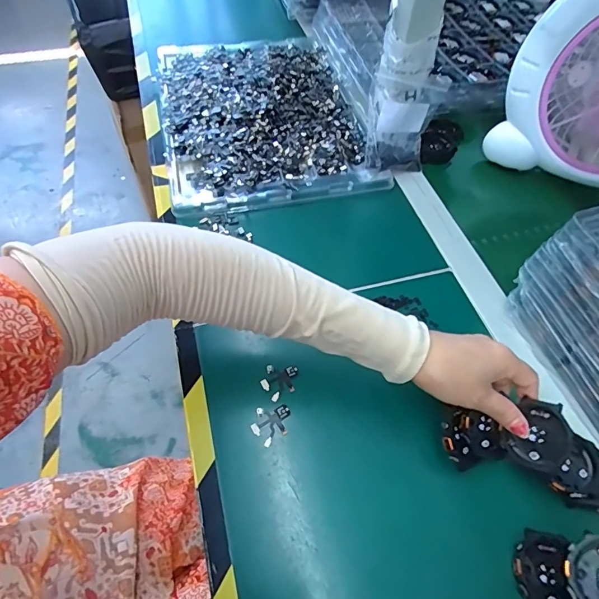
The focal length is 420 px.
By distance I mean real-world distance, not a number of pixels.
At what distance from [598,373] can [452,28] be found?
26.88 inches

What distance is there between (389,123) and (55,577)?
1.848 feet

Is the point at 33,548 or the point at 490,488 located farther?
the point at 490,488

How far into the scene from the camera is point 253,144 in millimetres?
561

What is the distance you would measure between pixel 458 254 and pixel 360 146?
206mm

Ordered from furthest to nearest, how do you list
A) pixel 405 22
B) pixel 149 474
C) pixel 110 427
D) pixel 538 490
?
pixel 110 427 > pixel 149 474 > pixel 405 22 > pixel 538 490

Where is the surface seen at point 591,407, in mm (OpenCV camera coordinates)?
(260, 96, 374)

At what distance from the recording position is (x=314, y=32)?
0.791 meters

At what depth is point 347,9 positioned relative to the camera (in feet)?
2.624

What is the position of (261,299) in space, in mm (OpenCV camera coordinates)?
(-27, 0, 298)

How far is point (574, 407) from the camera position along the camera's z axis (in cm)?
38.9

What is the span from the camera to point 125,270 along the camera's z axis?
0.871 ft

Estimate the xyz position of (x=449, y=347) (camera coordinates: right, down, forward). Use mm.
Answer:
(112, 36, 313)

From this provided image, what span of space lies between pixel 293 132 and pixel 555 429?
468 millimetres

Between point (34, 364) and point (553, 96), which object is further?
point (553, 96)

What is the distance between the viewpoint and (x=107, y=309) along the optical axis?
0.250m

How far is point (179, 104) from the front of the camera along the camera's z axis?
24.38 inches

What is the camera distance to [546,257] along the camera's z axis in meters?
0.381

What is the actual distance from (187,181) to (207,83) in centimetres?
21.0

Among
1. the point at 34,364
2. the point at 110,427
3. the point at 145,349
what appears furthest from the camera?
the point at 145,349

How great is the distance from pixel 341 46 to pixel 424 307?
1.627ft

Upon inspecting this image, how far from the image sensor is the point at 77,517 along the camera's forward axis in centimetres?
43.3

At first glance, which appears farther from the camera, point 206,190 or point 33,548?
point 206,190
